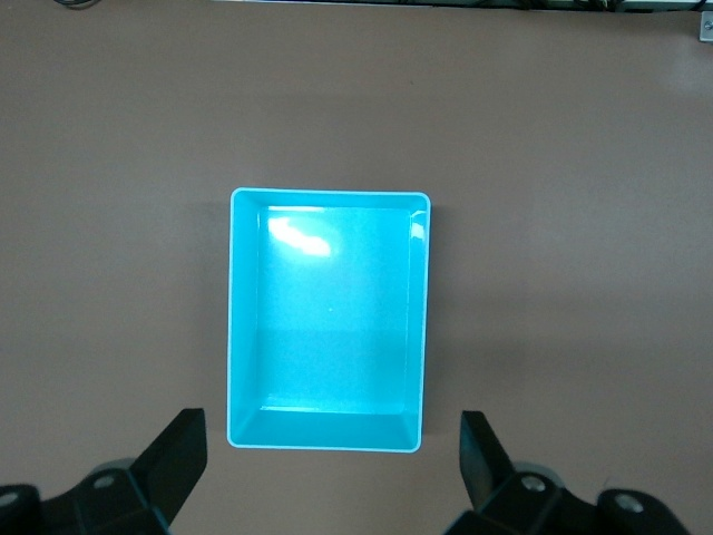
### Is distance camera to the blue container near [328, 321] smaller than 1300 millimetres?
Yes.

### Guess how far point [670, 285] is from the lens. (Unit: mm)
Around 627 millimetres.

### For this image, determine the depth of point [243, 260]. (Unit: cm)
Around 56.4 centimetres.

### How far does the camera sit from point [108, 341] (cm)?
Around 62.9 centimetres.

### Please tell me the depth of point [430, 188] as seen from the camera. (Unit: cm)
Around 62.2 centimetres.

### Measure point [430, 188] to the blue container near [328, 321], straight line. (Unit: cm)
Around 24.2 centimetres.

